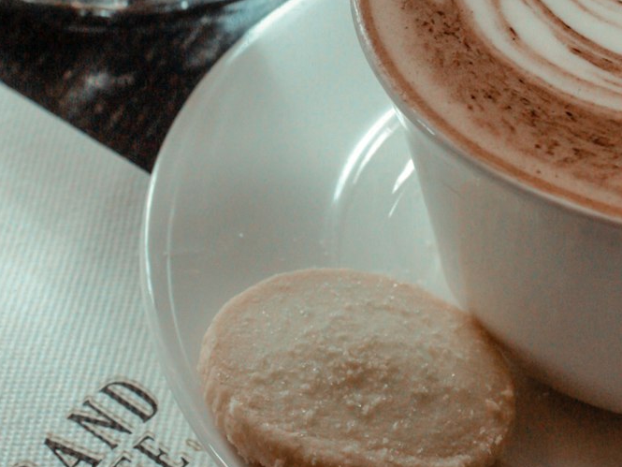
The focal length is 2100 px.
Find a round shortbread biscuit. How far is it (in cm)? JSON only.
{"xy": [355, 387], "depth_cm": 29.0}
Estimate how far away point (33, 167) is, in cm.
36.7
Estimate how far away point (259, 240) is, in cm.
32.8
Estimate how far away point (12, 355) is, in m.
0.331
